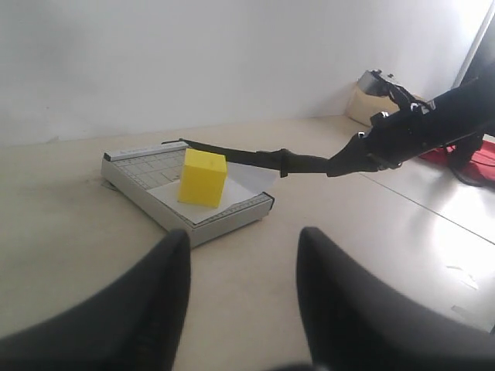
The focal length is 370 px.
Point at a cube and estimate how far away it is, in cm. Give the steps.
Pixel: (202, 177)
Edges: (198, 205), (208, 152)
Apparent size = √((208 - 198)² + (205 - 152)²) = 54 px
Physical size ≈ 8.0 cm
Depth = focal length × physical size / apparent size = 370 × 8.0 / 54 = 54.8 cm
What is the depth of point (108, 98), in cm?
71.8
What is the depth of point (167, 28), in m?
0.733
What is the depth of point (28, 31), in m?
0.566
